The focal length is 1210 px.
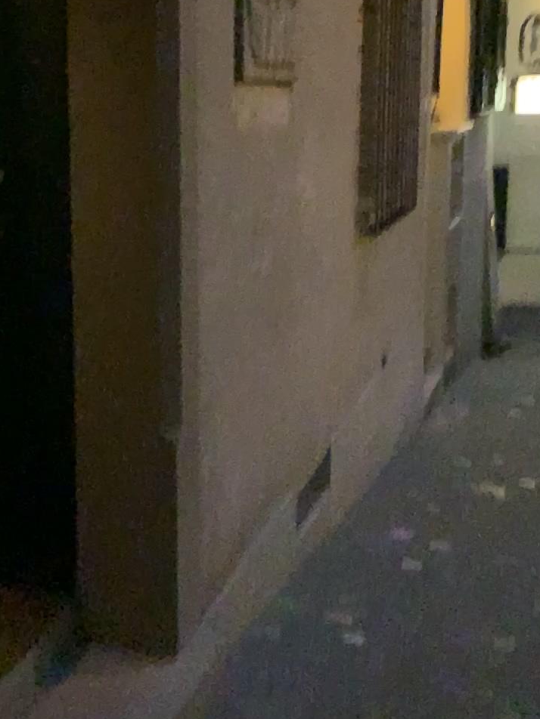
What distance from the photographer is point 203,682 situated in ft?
11.4

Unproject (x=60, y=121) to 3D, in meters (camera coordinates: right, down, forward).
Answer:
(-0.55, -0.62, 3.11)

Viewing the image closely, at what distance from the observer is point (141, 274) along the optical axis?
3217mm

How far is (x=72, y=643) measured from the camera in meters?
3.36

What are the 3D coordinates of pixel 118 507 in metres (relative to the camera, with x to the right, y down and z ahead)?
(-0.42, 0.40, 3.32)

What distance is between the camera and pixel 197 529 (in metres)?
3.51

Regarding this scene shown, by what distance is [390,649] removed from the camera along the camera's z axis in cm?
421

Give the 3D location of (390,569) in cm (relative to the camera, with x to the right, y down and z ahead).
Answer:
(49, 86, 509)

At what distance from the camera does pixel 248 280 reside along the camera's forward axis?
399cm

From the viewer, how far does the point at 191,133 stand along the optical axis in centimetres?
326

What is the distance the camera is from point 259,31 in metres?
3.84

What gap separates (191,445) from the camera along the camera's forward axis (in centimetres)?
341
